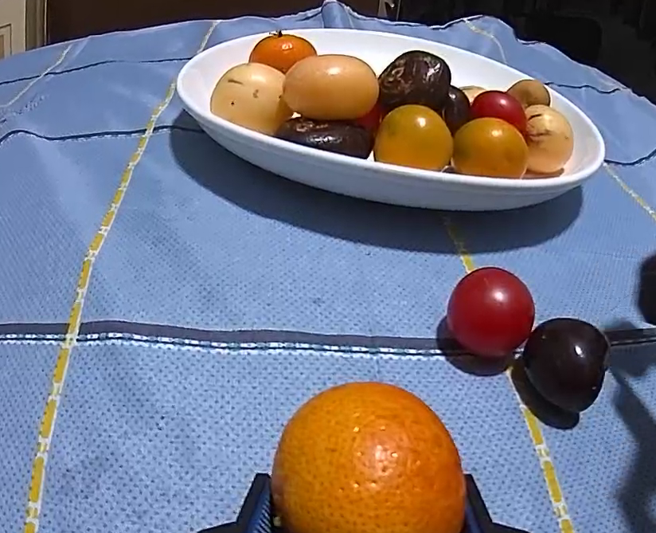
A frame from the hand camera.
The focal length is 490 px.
**Question:** Along the viewing direction, how far away is the orange @ [370, 486]?
**Answer:** 0.083 m

**Question:** Camera distance of the red fruit @ [490, 311]?
**Answer:** 0.150 m

**Question:** Estimate the camera's range to the white oval dish @ [394, 183].
**Answer:** 0.191 m

